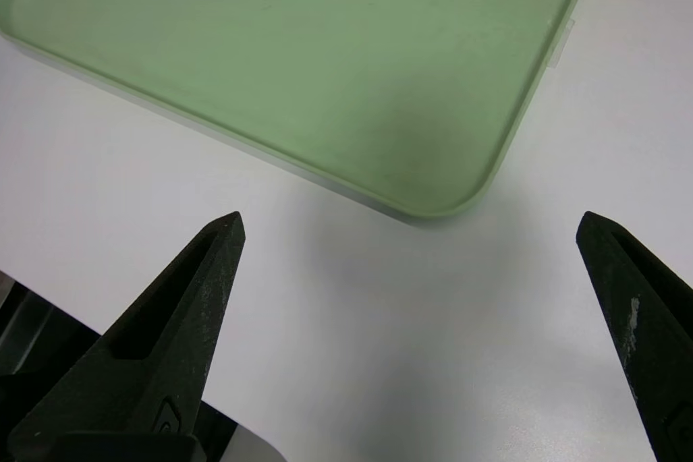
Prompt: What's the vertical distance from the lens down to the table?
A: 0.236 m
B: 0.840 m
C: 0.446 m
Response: A: 0.236 m

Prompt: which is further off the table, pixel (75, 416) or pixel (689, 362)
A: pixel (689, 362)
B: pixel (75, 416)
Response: B: pixel (75, 416)

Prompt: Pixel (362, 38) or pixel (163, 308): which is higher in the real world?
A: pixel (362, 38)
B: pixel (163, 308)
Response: B: pixel (163, 308)

